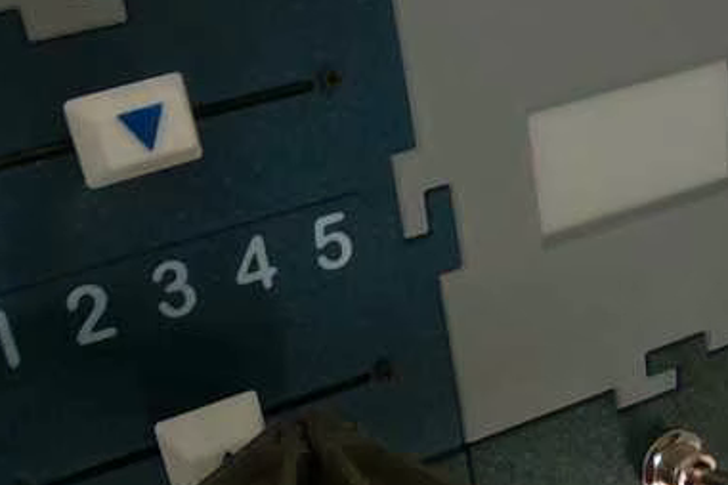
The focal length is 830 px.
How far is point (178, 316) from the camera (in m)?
0.145
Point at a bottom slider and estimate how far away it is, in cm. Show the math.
Position in the image: (211, 440)
Opposite edges: (163, 460), (264, 424)
Size in pixels = sqrt((264 - 163)^2 + (460 - 424)^2) = 107 px
Actual size: about 1.9 cm
Distance from the camera = focal length * actual size / size in pixels = 830 * 1.9 / 107 = 14.7 cm
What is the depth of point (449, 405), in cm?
16.6
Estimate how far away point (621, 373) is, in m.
0.178
